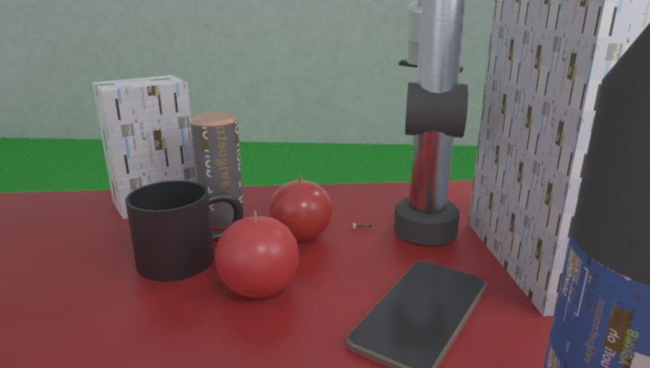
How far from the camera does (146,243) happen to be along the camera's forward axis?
48.0 centimetres

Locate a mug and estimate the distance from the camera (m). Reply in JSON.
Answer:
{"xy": [176, 230], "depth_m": 0.477}

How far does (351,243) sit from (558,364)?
1.050ft

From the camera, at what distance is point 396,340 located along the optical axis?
0.40 metres

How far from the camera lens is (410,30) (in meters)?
0.73

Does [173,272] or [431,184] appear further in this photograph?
[431,184]

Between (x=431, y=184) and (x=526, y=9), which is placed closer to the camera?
(x=526, y=9)

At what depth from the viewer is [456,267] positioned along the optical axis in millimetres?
519

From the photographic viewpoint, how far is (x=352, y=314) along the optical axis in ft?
1.46

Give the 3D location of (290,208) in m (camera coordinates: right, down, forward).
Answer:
(-0.038, 0.026, 0.538)

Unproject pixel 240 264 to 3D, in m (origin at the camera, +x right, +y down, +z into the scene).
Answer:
(-0.074, 0.070, 0.432)

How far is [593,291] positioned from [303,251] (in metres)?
0.35

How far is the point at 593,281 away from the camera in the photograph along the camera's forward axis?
0.763ft

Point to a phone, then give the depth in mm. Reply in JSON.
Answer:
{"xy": [417, 319], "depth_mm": 425}

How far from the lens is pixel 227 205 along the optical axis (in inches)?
23.08

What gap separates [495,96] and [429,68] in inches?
3.08

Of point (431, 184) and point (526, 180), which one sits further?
point (431, 184)

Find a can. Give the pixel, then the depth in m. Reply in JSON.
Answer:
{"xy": [217, 161], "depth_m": 0.563}

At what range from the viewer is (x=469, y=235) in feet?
1.92

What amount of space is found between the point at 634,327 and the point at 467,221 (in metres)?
0.40

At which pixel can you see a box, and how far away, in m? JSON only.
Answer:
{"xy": [144, 133], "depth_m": 0.606}
